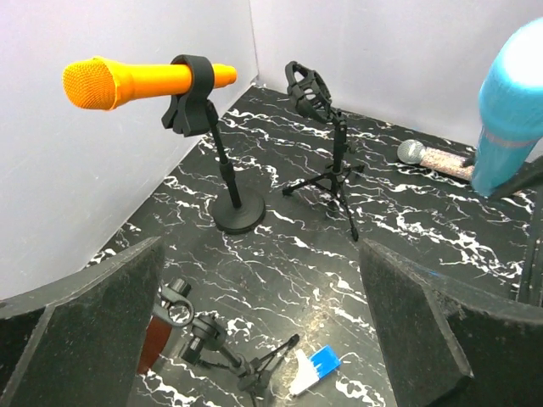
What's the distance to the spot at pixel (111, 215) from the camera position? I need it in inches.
26.1 in
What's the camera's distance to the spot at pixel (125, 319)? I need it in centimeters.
10.9 cm
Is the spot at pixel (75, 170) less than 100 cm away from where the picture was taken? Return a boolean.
true
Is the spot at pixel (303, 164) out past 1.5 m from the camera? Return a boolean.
false
